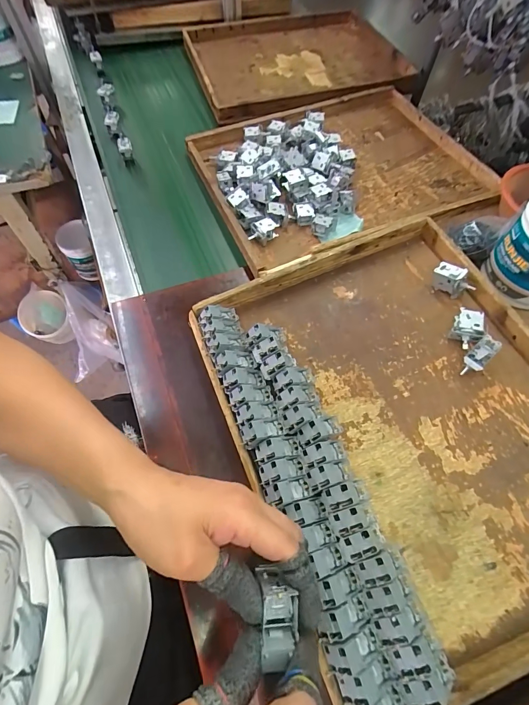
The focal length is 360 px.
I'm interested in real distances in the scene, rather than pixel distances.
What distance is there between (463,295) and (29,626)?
0.55 metres

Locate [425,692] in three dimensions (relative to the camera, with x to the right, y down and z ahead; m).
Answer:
(0.136, 0.287, 0.301)

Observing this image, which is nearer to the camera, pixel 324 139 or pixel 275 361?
pixel 275 361

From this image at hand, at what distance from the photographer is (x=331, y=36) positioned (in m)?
0.82

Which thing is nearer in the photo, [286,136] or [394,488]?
[394,488]

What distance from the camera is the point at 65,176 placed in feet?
4.04

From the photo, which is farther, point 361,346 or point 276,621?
point 361,346

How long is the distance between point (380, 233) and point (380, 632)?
47.0 cm

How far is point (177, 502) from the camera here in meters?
0.23

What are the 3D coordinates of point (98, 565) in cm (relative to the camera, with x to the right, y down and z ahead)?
(-13.8, 17.7, 29.6)

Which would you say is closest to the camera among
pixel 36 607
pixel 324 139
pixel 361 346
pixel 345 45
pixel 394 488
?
pixel 36 607

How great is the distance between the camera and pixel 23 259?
1082 millimetres

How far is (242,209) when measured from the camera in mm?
611

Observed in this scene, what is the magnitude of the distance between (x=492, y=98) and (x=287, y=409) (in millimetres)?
1027

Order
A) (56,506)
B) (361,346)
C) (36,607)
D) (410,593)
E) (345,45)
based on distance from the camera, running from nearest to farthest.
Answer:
1. (36,607)
2. (56,506)
3. (410,593)
4. (361,346)
5. (345,45)

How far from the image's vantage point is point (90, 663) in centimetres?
26.8

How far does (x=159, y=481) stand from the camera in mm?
247

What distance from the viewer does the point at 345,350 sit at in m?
0.49

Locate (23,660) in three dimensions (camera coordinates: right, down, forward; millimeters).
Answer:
(-137, 176, 203)

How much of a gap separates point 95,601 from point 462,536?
0.36m

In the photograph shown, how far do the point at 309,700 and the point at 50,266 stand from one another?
2.930ft

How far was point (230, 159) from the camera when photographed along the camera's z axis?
0.67m

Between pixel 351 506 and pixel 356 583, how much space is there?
0.254ft
